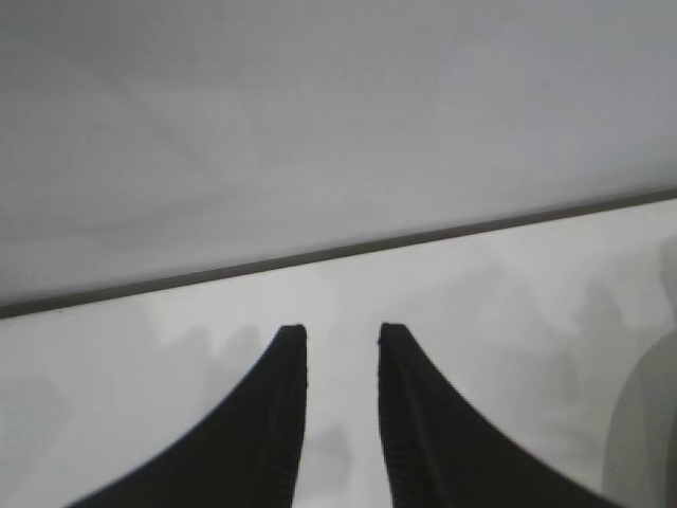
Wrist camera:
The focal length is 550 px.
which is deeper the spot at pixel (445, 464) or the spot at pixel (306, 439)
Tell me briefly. The spot at pixel (306, 439) is the more distant one.
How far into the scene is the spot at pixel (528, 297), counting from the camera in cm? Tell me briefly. It's 30.9 cm away.
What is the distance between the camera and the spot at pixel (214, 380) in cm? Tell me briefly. That's 23.7 cm.
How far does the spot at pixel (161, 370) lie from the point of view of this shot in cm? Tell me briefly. Roughly 23.2 cm.
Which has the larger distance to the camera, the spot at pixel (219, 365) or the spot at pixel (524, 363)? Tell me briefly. It's the spot at pixel (524, 363).
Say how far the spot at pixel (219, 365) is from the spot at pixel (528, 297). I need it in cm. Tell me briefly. Around 17.4 cm.
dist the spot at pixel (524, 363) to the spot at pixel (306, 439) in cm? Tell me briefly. ~12.6 cm
